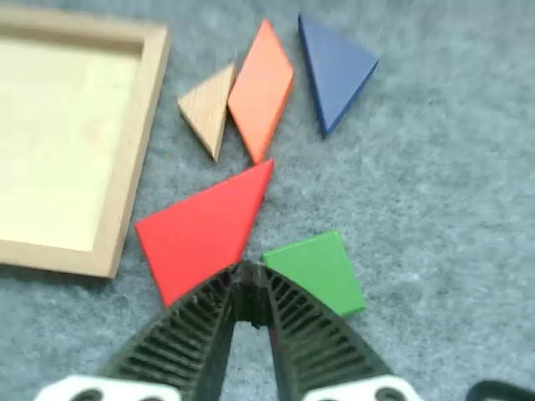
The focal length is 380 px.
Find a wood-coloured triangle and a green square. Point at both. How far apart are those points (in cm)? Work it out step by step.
Wood-coloured triangle: at (203, 106), depth ≈ 17.5 cm
Green square: at (314, 262), depth ≈ 16.0 cm
Gap across the image ≈ 8.6 cm
Depth gap = 17.5 - 16.0 = 1.5 cm
Distance = √(gap across the image² + depth gap²) = √(8.6² + 1.5²) = 8.7 cm
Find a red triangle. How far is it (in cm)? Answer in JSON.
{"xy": [190, 240], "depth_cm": 16.0}
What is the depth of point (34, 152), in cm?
17.5
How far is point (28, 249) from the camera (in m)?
0.161
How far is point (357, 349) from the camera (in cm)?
8.6
